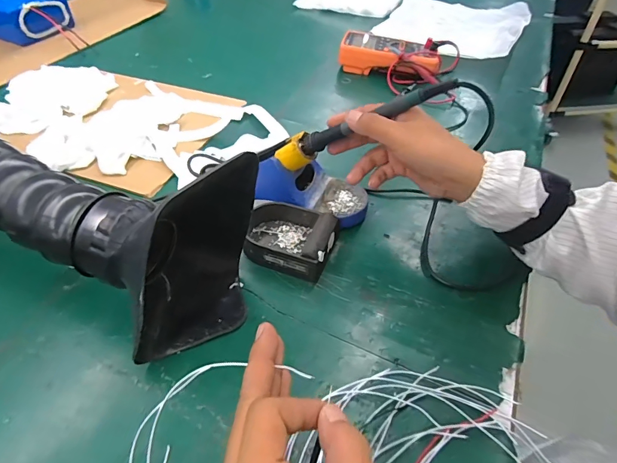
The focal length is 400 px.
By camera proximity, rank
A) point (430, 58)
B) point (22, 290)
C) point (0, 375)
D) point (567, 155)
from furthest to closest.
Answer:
point (567, 155)
point (430, 58)
point (22, 290)
point (0, 375)

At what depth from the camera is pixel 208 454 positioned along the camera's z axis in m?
0.306

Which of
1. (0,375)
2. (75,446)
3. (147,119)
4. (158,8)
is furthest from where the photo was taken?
(158,8)

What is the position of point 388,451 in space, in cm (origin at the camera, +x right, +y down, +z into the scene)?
(5.9, 16.4, 30.8)

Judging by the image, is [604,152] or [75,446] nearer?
[75,446]

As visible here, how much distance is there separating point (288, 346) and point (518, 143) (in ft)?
1.529

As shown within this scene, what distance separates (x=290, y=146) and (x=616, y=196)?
31.2 centimetres

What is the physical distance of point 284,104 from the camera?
2.259 ft

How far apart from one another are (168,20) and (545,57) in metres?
0.823

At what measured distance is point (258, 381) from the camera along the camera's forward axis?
0.232 meters

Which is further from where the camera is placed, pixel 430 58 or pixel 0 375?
pixel 430 58

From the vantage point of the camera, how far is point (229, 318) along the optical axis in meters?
0.384

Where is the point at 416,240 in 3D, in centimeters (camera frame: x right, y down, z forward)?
(12.2, 0.9, 46.4)

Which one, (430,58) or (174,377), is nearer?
(174,377)

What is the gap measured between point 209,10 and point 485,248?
919mm

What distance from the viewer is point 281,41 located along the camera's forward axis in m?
0.885

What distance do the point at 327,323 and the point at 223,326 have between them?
98 millimetres

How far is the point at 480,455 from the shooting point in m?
0.306

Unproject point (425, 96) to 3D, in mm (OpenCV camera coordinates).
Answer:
(107, -125, 368)

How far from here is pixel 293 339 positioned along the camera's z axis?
37.5cm

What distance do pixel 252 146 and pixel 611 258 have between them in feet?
1.370

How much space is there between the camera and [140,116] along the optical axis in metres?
0.595

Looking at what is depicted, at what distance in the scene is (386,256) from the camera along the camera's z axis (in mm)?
448
